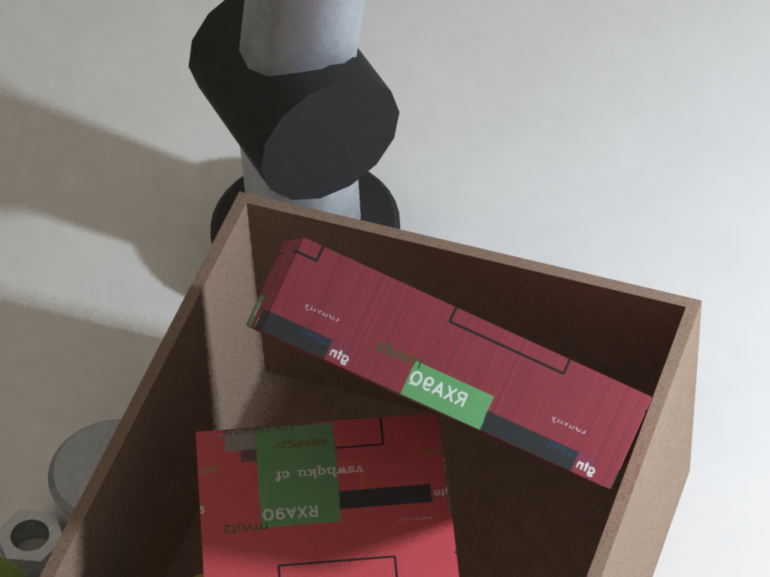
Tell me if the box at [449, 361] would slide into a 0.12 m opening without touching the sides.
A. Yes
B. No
A. Yes
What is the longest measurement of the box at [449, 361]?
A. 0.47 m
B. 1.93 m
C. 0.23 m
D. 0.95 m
C. 0.23 m
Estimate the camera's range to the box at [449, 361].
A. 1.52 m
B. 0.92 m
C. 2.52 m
A. 1.52 m
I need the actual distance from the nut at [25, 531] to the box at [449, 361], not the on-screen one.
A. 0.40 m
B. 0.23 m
A. 0.40 m
